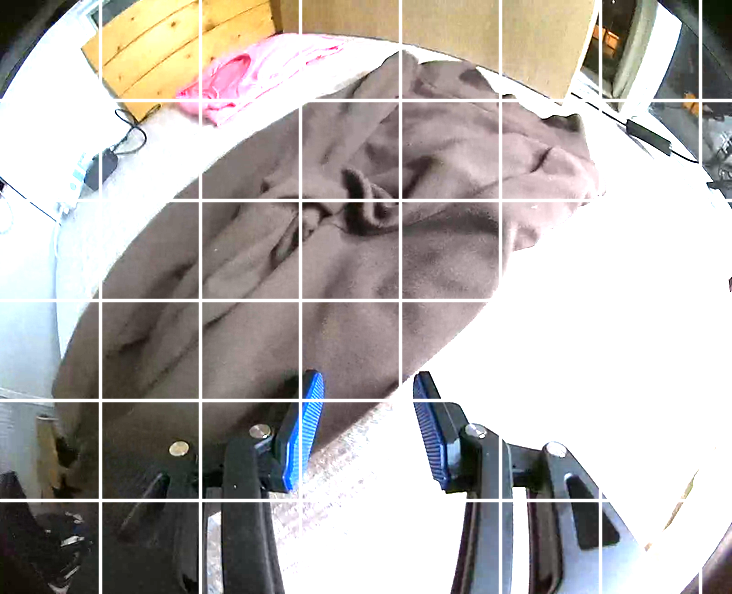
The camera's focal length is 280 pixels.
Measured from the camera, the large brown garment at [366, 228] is 6.0 inches away.
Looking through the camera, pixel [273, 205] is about 5.8 inches away.
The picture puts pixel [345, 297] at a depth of 5.5 inches.
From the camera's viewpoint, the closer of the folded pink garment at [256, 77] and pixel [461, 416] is pixel [461, 416].
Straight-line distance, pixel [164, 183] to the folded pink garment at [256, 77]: 7.0 inches.
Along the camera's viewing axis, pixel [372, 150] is 6.8 inches out.
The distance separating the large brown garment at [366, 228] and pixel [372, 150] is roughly 2.6 inches.
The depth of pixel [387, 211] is 5.9 inches.
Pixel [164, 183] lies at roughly 9.1 inches from the camera.
